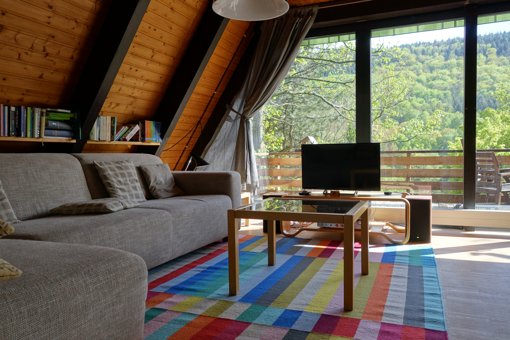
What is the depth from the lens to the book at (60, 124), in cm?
275.5
